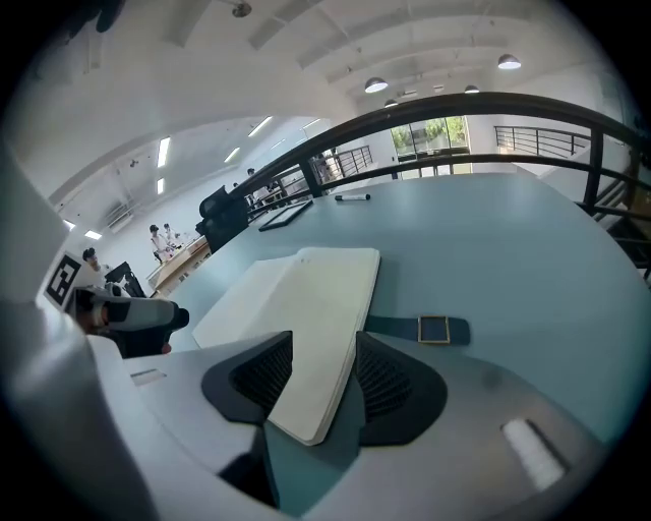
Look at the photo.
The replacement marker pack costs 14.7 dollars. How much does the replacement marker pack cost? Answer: The replacement marker pack costs 14.7 dollars.
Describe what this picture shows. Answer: A gripper with black fingers is over an open blank notebook on a table beside a dark railing, with a strap with a square buckle nearby and people in a bright white room in the background.
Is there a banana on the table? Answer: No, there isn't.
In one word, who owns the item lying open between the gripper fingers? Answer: Unknown
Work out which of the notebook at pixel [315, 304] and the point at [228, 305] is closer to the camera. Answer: The notebook at pixel [315, 304]
